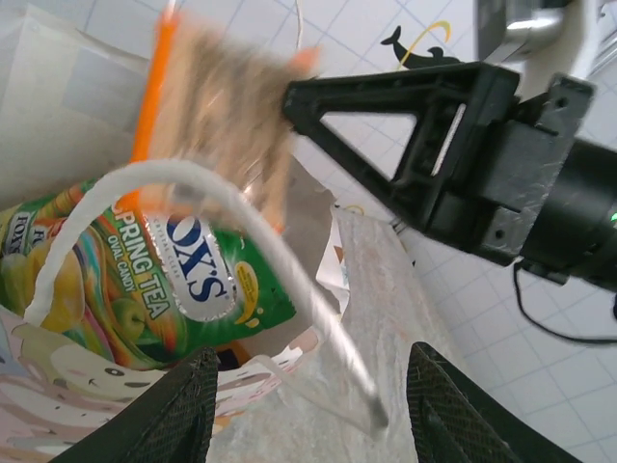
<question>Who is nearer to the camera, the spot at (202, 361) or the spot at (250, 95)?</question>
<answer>The spot at (202, 361) is in front.</answer>
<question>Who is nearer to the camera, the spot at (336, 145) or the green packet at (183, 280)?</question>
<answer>The spot at (336, 145) is in front.</answer>
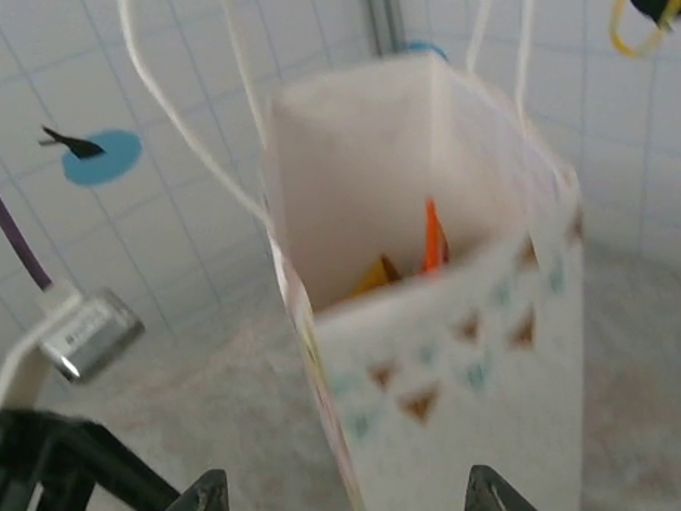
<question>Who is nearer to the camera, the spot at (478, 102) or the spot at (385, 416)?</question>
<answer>The spot at (385, 416) is in front.</answer>
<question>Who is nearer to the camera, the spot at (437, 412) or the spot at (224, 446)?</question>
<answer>The spot at (437, 412) is in front.</answer>
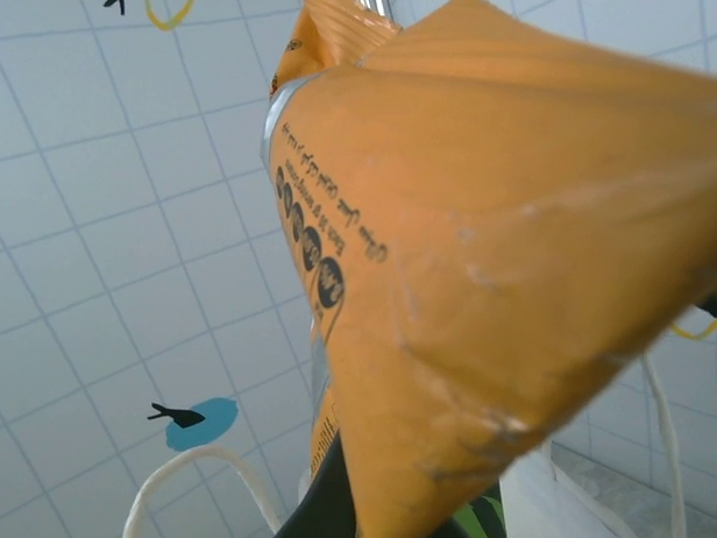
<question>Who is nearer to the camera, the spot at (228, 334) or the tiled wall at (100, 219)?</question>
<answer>The tiled wall at (100, 219) is in front.</answer>
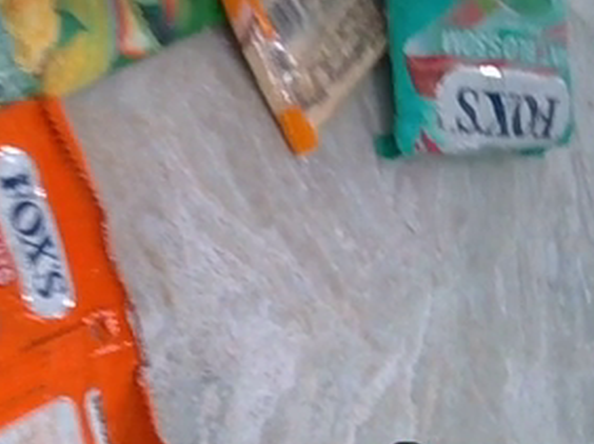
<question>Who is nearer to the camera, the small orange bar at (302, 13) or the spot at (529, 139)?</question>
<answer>The small orange bar at (302, 13) is in front.</answer>
